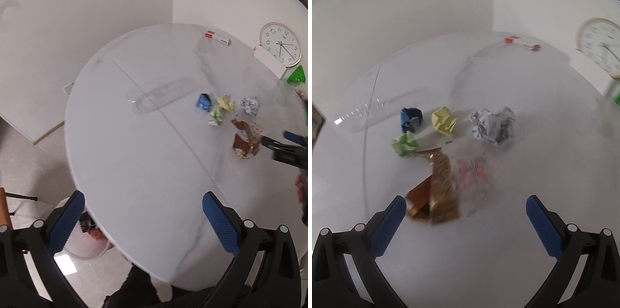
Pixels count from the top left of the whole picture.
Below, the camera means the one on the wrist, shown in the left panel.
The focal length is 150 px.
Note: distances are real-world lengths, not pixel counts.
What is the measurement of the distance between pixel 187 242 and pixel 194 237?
0.050 feet

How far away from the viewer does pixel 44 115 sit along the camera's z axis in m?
0.982

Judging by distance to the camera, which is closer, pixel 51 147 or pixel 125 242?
pixel 125 242

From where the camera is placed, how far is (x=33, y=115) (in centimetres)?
89.2

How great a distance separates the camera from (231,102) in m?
0.341

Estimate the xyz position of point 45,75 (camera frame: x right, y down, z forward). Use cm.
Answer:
(-76.2, -57.5, 71.4)

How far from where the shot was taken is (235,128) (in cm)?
32.6

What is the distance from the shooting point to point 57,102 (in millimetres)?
985

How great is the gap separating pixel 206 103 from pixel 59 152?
1.249m

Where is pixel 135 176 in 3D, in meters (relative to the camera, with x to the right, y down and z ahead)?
(-0.036, 0.043, 0.279)

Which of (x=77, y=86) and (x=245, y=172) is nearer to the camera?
(x=245, y=172)

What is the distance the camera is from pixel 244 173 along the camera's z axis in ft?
0.927

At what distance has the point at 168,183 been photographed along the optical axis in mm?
274

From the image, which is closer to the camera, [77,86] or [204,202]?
[204,202]

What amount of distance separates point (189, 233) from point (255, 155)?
0.243 meters

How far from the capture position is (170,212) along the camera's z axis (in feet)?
0.833

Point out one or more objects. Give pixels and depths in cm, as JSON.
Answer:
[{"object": "round white marble tabletop", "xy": [136, 151], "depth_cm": 29.8}]

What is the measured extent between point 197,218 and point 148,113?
9.88 inches
